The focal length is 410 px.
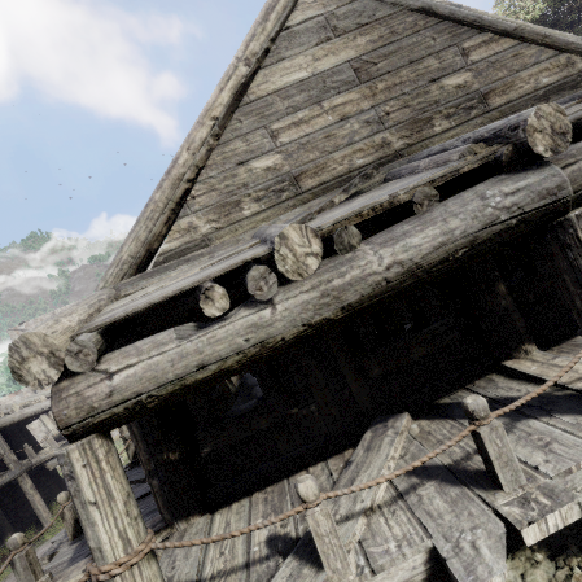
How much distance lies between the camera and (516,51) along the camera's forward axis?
20.6 feet

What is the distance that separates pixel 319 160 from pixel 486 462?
4442 mm

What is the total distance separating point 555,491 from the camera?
290 centimetres

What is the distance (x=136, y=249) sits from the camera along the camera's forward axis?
5708 millimetres

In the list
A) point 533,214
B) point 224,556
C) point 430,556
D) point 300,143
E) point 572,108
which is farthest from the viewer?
point 300,143

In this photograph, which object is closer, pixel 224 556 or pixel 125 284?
pixel 224 556

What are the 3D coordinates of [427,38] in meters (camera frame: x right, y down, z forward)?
(1.94, -3.55, 6.20)

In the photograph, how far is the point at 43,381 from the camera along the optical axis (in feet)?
10.5

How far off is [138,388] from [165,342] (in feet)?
1.33

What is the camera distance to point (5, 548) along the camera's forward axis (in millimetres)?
16006

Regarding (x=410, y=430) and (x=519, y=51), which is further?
(x=519, y=51)

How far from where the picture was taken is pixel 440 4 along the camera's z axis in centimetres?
617

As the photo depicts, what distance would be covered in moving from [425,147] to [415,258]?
3.43m

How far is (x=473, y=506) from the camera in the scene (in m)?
3.14

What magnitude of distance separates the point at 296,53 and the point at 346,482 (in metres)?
5.63

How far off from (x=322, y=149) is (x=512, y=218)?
10.6 feet

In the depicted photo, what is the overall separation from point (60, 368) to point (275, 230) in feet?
6.93

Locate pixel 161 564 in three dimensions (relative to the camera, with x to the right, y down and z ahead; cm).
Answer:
(-139, 294, 423)

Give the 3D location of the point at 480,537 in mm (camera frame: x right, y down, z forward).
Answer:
(1362, 1775, 2807)

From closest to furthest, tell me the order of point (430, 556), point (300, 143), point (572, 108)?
1. point (430, 556)
2. point (572, 108)
3. point (300, 143)

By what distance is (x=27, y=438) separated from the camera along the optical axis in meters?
21.1

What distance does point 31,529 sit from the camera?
17834 mm

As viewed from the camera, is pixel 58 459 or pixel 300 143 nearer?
pixel 58 459
